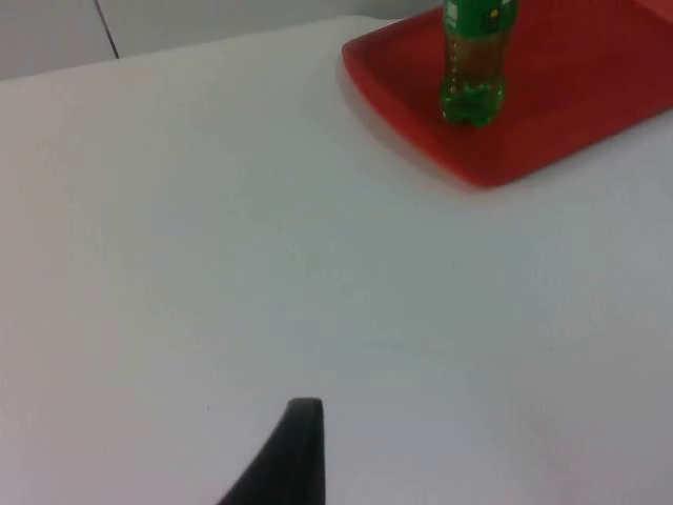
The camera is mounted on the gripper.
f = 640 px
The depth offset of the upright bottle located at <472, 53> relative to the surface at <422, 426> is 12.3 cm.
The camera's distance to the tray located at <589, 117> comes out to 60.4 cm.
Of the two, the surface at <536, 115> and the surface at <388, 249>, the one nearest the camera is the surface at <388, 249>.
